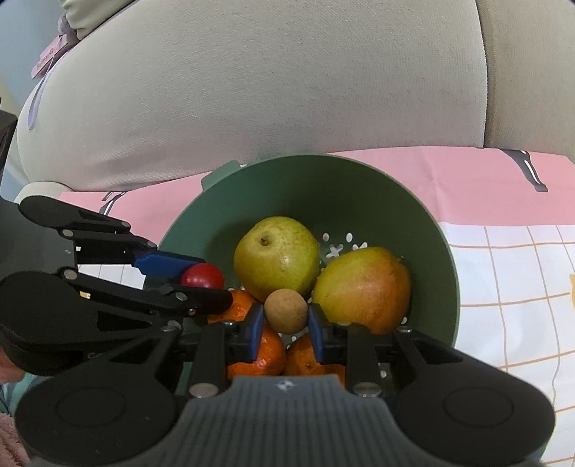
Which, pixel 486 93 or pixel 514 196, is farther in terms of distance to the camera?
pixel 486 93

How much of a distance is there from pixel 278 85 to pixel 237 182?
14.1cm

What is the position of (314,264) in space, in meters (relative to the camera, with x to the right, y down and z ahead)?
(0.017, 0.020, 0.178)

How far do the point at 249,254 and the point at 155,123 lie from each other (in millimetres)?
260

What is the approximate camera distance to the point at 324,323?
10.4cm

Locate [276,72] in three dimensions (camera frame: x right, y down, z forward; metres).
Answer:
(-0.012, -0.167, 0.250)

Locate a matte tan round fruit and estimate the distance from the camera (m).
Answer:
(285, 311), 0.128 m

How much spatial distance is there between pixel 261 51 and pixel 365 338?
10.93 inches

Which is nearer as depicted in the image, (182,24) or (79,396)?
(79,396)

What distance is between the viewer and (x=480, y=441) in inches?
1.22

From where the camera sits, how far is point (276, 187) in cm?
19.1

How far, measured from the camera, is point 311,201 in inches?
7.60

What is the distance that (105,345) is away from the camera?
0.084m

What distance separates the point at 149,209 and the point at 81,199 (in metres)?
0.236

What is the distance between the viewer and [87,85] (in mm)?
292

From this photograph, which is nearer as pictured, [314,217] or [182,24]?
[314,217]

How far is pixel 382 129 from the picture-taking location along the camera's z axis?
263 mm

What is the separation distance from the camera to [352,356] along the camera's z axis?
0.236ft
